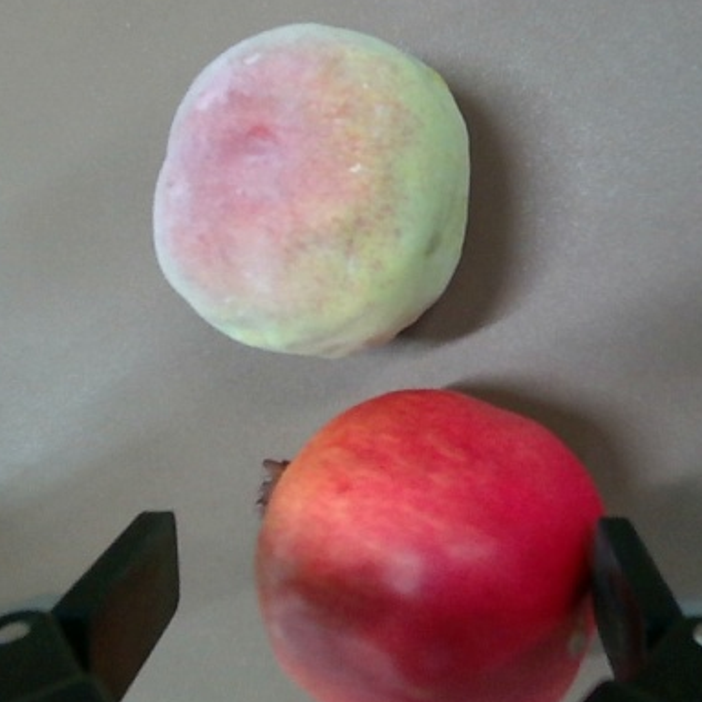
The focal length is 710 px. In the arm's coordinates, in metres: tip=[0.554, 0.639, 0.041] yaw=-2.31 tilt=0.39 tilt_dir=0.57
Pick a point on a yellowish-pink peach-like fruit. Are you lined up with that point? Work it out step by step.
Yellowish-pink peach-like fruit: at (309, 203)
Where the gripper would land: (391, 532)
Error right in the picture: about -0.004 m
Error up in the picture: about 0.075 m
Picture right, in the arm's axes = (cos(yaw), sin(yaw)) = (cos(-2.31), sin(-2.31)) = (-0.674, -0.739)
Picture up, in the arm's axes = (-sin(yaw), cos(yaw)) = (0.739, -0.674)
Move = error right * picture right + error up * picture up = -0.004 * (-0.674, -0.739) + 0.075 * (0.739, -0.674) = (0.058, -0.048) m
Target = tip + move = (0.554, 0.639) + (0.058, -0.048) = (0.612, 0.591) m
Distance to move = sqrt(0.058^2 + (-0.048)^2) = 0.075 m
Lined up (within 0.02 m)? 0.075 >= 0.02, so no
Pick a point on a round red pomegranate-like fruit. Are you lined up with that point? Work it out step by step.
Round red pomegranate-like fruit: at (430, 520)
Where the gripper would land: (391, 532)
Error right in the picture: about 0.020 m
Error up in the picture: about 0.015 m
Picture right, in the arm's axes = (cos(yaw), sin(yaw)) = (cos(-2.31), sin(-2.31)) = (-0.674, -0.739)
Picture up, in the arm's axes = (-sin(yaw), cos(yaw)) = (0.739, -0.674)
Move = error right * picture right + error up * picture up = 0.020 * (-0.674, -0.739) + 0.015 * (0.739, -0.674) = (-0.002, -0.025) m
Target = tip + move = (0.554, 0.639) + (-0.002, -0.025) = (0.552, 0.614) m
Distance to move = sqrt((-0.002)^2 + (-0.025)^2) = 0.025 m
Lined up (within 0.02 m)? 0.025 >= 0.02, so no
